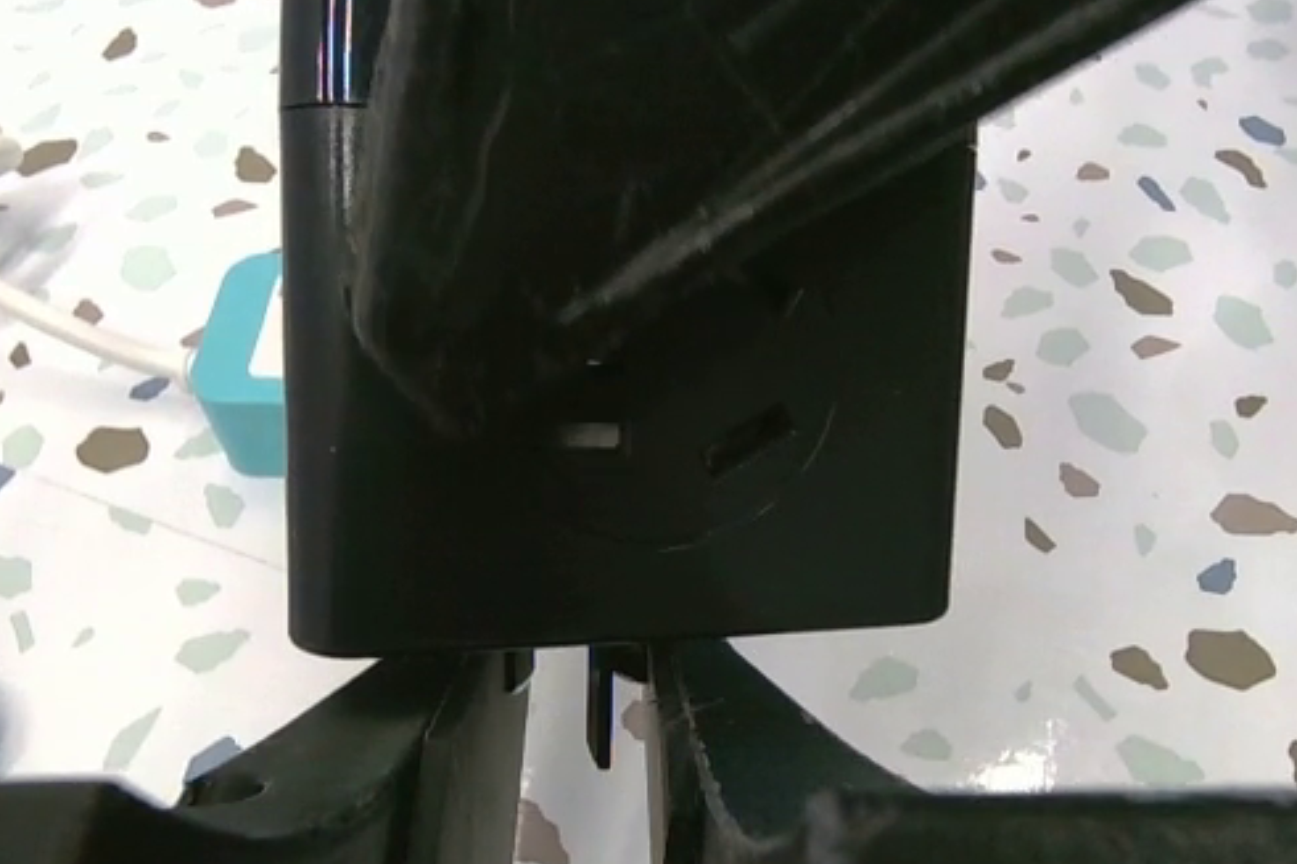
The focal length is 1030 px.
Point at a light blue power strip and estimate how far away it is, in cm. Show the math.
Position in the image: (236, 363)
Edge pixels: (235, 266), (239, 472)
Size in the image = √((239 − 235)² + (472 − 266)²) = 206 px
True size ≈ 5.2 cm
Distance = focal length × true size ÷ size in the image = 1030 × 5.2 ÷ 206 = 26.0 cm
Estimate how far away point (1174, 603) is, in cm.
23.7
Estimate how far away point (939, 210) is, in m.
0.09
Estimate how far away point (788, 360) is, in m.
0.09
